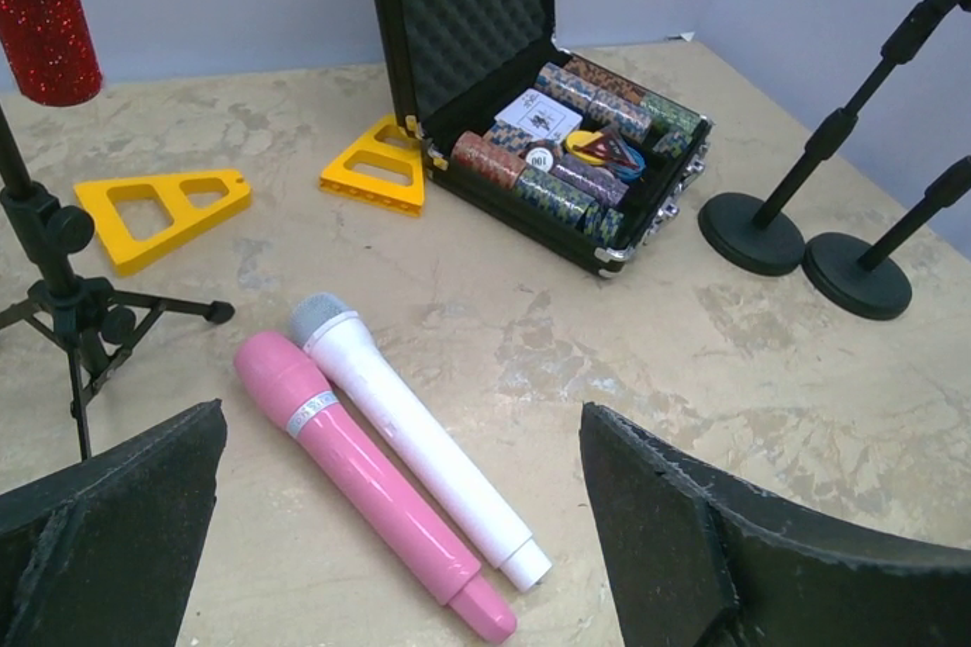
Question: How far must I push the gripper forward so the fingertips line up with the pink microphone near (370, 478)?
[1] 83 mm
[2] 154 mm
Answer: 1

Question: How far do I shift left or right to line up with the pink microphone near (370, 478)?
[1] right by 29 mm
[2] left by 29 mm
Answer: 2

